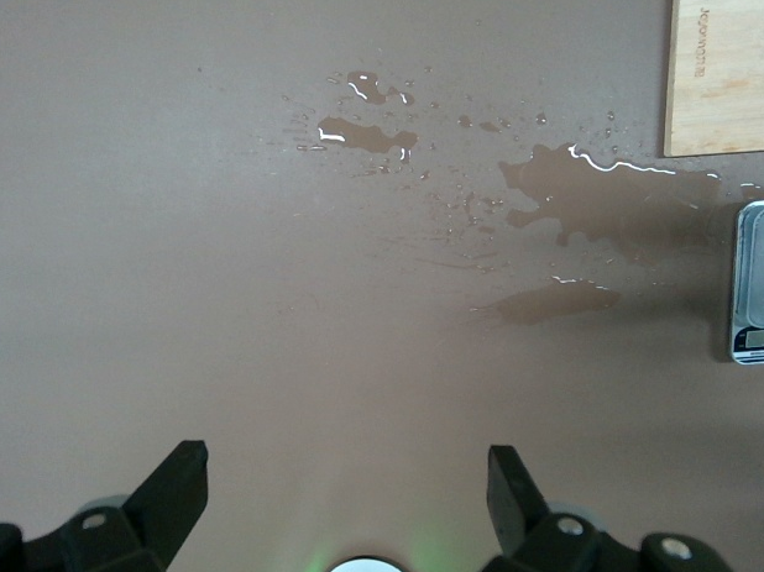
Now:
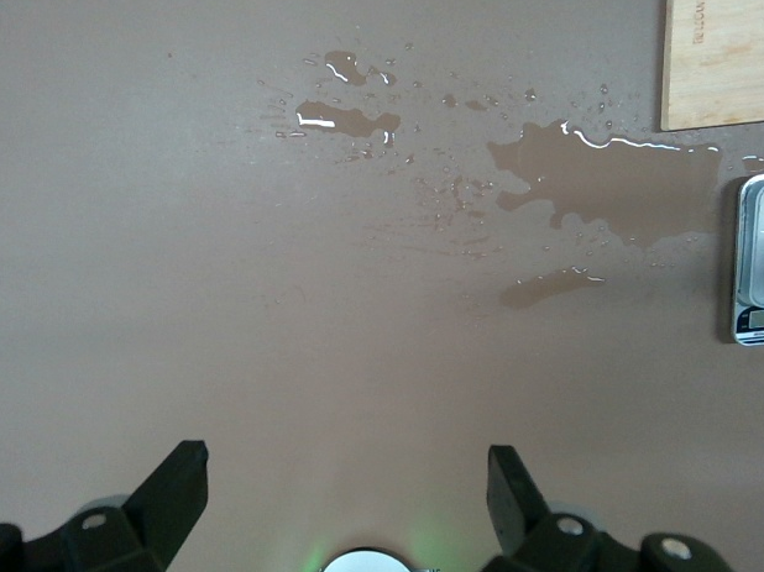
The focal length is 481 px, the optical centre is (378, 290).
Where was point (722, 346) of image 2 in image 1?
[720, 365]
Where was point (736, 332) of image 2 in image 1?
[733, 351]
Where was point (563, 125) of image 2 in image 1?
[571, 148]
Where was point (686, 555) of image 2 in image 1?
on the gripper
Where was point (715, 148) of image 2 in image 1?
[714, 175]
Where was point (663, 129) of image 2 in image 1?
[666, 155]
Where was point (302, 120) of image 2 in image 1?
[323, 135]
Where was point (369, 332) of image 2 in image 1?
[378, 341]
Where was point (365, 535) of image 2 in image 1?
[367, 543]
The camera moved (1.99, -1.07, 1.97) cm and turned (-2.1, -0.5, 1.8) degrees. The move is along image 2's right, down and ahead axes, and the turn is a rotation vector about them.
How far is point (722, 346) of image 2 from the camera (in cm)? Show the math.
Same point in image 1: (720, 365)
Lens distortion: small
With the camera's turn undone = (720, 365) rotated by (2.1, 0.5, -1.8) degrees = (727, 337)
Parallax in y = 337 - 346 = -9 px, too small to triangulate
Depth: about 59.9 cm
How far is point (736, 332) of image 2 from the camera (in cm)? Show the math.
Same point in image 1: (733, 351)
Lens distortion: small
With the camera's turn undone = (733, 351) rotated by (2.1, 0.5, -1.8) degrees = (740, 322)
Parallax in y = 322 - 332 = -10 px
Pixels from centre = 322 - 290 = 32 px
Depth = (focal length * move down - pixels from centre * move ahead) / parallax = (481 * (-1.07) - 32 * 1.97) / (-10) = (-514.67 - 63.04) / (-10) = -577.71 / (-10) = 57.8 cm
